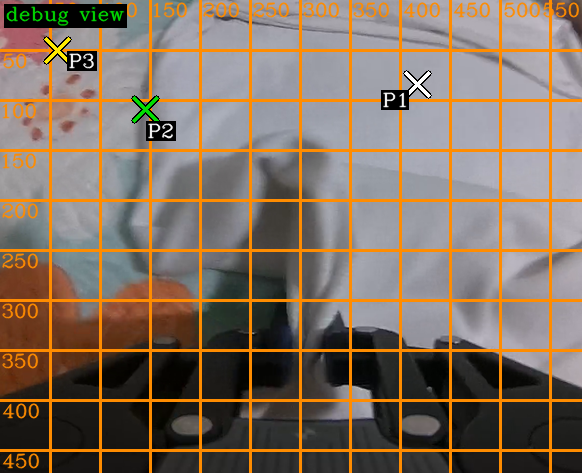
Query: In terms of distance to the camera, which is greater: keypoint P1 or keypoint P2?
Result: keypoint P1
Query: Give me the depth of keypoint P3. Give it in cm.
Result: 21.7
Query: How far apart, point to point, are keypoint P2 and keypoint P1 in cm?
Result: 19.1
